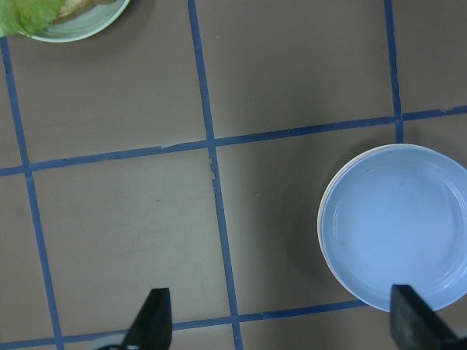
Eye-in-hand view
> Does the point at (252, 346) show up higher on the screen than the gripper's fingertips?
No.
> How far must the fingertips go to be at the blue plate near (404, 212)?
It measures 364 mm.
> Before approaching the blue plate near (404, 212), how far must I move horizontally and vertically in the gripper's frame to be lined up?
You'd move 187 mm to the right and 39 mm down.
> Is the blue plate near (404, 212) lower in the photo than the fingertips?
No.
